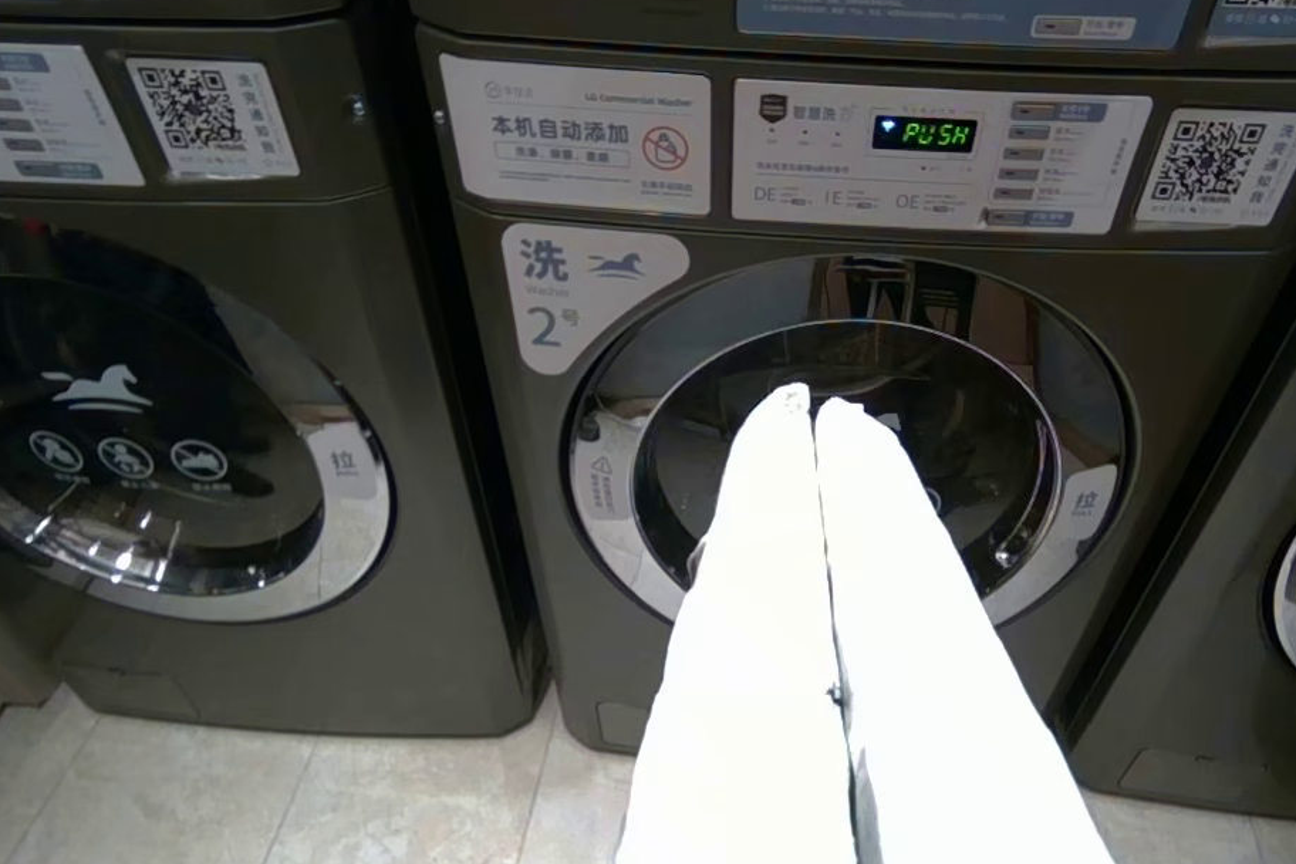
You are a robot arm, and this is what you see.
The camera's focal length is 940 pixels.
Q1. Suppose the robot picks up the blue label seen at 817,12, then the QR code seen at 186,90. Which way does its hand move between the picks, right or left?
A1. Left.

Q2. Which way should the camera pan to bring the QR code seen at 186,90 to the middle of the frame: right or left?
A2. Left.

